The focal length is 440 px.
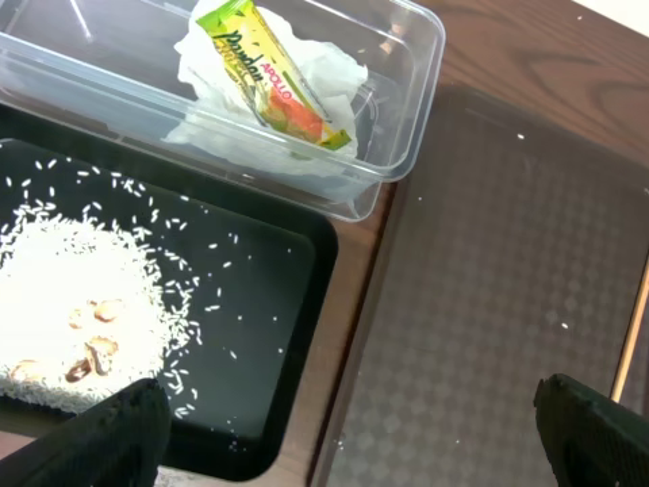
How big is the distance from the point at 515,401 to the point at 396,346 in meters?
0.116

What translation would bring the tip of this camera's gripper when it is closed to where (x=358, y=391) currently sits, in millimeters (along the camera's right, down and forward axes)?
(23, 81, 246)

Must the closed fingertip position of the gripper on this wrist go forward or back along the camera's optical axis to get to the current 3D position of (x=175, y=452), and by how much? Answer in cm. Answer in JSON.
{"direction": "forward", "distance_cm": 20.3}

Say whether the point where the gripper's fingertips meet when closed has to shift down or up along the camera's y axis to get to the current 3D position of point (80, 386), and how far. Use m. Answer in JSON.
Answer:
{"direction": "down", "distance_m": 0.063}

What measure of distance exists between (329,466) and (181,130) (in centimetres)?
26.7

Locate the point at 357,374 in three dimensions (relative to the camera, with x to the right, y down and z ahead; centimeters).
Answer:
(2.6, 10.2, 34.4)

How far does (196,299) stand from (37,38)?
0.240m

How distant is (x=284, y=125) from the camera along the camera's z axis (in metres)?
0.332

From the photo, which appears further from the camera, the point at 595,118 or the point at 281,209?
the point at 595,118

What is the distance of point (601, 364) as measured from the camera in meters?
0.385

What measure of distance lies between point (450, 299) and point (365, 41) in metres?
0.223

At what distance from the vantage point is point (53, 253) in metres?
0.320

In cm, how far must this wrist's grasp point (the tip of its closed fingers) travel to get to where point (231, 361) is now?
25.0

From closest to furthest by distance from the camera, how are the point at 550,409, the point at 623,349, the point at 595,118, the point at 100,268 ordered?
the point at 550,409
the point at 100,268
the point at 623,349
the point at 595,118

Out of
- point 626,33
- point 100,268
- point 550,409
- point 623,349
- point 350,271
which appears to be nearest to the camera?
point 550,409

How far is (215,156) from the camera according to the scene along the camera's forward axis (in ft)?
1.119

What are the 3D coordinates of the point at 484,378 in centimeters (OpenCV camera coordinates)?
(13.6, 11.4, 36.3)

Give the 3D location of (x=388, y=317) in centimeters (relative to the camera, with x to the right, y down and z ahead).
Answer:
(5.3, 6.0, 35.8)

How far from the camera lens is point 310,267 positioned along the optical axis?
0.354 metres

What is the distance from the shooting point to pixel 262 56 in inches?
13.13

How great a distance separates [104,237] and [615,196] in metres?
0.469

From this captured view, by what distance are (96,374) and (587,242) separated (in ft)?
1.419

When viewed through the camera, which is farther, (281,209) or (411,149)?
(281,209)

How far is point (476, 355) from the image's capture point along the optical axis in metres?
0.366

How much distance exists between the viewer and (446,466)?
342 mm

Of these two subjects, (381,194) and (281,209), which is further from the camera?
(381,194)

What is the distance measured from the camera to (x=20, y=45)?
0.245 m
